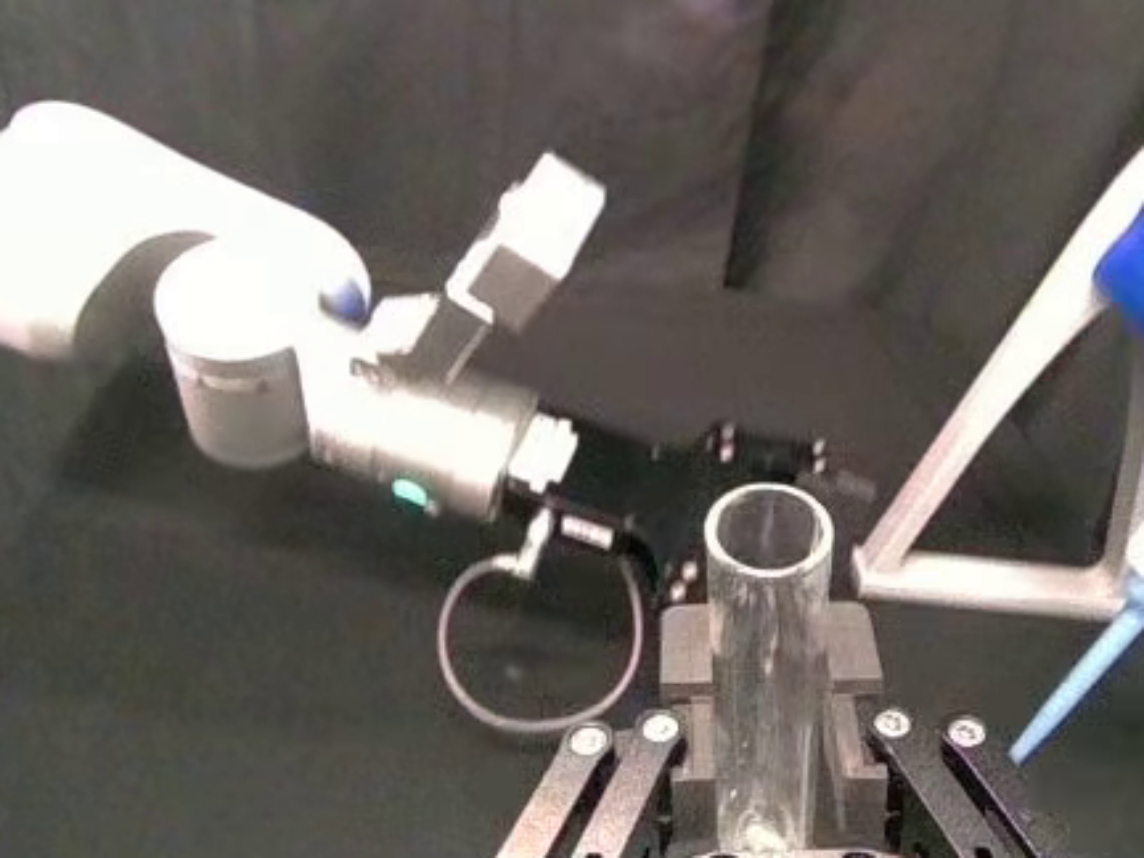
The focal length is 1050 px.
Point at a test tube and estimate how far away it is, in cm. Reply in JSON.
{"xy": [769, 528], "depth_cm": 16.2}
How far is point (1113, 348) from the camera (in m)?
0.90
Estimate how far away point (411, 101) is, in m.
0.80
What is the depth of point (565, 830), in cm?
14.3
